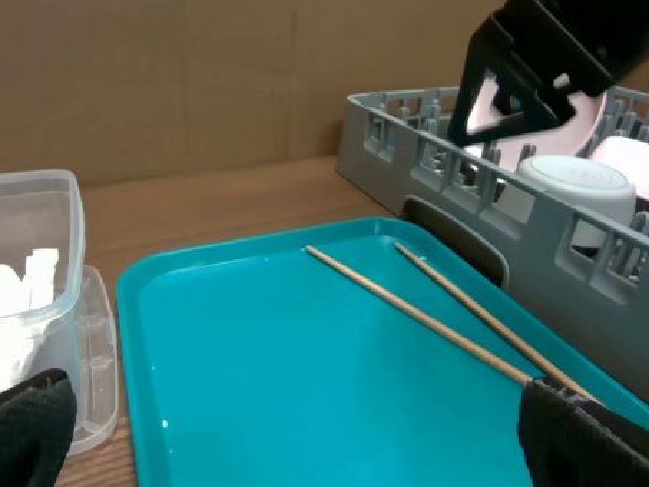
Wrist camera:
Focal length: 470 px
Need the left-right offset of the smaller white dish located at (x=582, y=181) wrt the fingertips. (in centimeters)
right: 25
How far ahead of your fingertips is the smaller white dish located at (x=582, y=181), counting only the way the gripper faces, in centimeters? Digits only.
32
